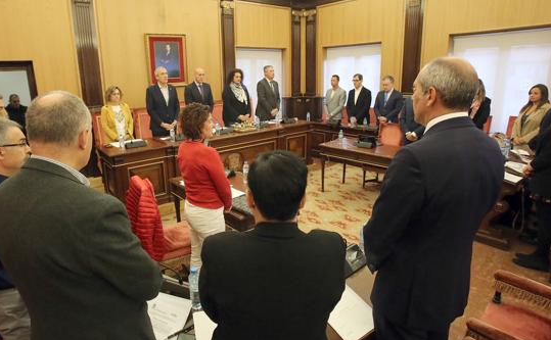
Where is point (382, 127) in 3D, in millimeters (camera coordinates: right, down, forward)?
(1647, -661, 5452)

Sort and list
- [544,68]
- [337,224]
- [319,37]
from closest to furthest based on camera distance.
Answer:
[337,224], [544,68], [319,37]

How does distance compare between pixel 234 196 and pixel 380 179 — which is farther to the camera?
pixel 380 179

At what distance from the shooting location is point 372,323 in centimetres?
146

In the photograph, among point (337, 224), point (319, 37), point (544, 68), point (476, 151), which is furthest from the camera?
point (319, 37)

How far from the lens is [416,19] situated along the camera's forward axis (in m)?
6.47

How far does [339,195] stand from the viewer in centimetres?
532

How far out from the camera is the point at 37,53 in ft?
17.2

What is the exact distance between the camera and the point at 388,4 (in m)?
6.80

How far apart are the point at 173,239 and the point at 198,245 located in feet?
1.12

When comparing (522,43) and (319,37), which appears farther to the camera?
(319,37)

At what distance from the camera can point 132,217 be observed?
2.31 m

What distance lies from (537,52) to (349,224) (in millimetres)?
4143

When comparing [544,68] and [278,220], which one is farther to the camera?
[544,68]

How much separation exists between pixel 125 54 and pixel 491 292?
20.2 feet

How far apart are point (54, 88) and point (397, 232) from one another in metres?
5.91

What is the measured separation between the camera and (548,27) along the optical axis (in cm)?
529

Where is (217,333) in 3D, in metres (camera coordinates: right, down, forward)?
(-0.17, 0.48, 1.04)

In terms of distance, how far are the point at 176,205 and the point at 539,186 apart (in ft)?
11.1

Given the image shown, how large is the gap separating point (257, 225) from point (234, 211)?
6.02 feet

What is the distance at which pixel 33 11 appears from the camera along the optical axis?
16.7 feet

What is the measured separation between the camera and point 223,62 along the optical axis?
724 cm

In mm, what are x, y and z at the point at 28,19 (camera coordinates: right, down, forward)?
(-3669, -2227, 5079)
